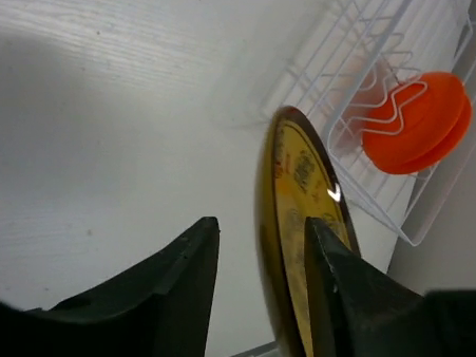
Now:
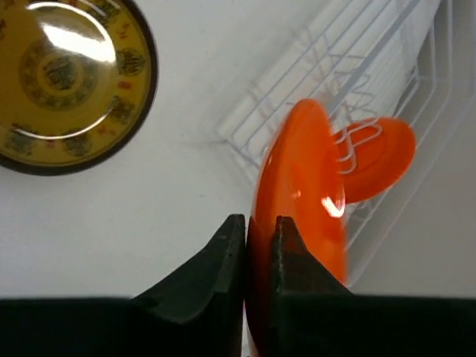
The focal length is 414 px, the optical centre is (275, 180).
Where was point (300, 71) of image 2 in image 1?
[337, 41]
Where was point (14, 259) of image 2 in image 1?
[107, 239]
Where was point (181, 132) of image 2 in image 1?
[230, 116]
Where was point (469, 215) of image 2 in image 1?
out of view
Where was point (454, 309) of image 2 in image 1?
on the gripper
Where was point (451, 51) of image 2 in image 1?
out of view
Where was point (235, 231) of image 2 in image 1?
on the gripper
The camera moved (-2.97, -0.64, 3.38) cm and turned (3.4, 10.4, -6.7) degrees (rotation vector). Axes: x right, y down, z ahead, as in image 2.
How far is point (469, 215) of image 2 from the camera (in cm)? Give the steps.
Same point in image 1: out of view, so can't triangulate
Estimated depth ≈ 73.5 cm
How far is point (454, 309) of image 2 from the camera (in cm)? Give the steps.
Same point in image 1: it moves with the camera, so can't triangulate
Estimated depth ≈ 3.4 cm
